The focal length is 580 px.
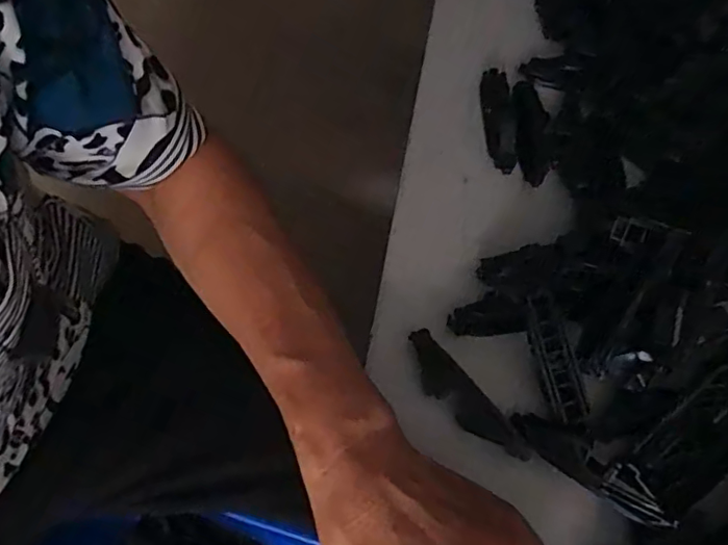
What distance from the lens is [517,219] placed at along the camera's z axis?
34.8 cm

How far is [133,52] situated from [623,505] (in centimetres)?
30.6

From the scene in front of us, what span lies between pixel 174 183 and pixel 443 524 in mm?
218

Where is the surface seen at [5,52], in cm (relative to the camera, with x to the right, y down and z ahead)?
(-12.9, -7.9, 21.0)

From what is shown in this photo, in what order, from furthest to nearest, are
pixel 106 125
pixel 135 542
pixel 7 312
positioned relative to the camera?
pixel 135 542
pixel 106 125
pixel 7 312

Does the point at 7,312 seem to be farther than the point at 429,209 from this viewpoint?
No

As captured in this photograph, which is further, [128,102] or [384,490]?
[128,102]

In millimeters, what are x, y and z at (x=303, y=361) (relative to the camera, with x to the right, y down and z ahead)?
(-28, 41, 270)

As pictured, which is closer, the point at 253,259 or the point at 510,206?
the point at 253,259

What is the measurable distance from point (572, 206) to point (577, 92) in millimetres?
103

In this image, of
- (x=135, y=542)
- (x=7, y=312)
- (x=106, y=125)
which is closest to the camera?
(x=7, y=312)

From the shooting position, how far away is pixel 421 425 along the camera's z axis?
0.990ft

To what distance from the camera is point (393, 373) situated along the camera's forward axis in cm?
30.9

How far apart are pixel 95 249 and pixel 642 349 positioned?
37.8cm

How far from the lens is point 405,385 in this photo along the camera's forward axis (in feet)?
1.005

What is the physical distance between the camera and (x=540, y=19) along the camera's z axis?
43.8 centimetres

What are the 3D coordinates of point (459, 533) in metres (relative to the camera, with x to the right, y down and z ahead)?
(0.037, 0.099, 0.223)

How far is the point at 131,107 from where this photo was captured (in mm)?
273

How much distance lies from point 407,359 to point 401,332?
0.015 meters

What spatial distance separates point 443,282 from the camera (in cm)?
33.2

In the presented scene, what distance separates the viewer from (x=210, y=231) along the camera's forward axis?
0.303m

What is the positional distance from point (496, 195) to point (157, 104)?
201mm

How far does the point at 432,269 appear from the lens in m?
0.336
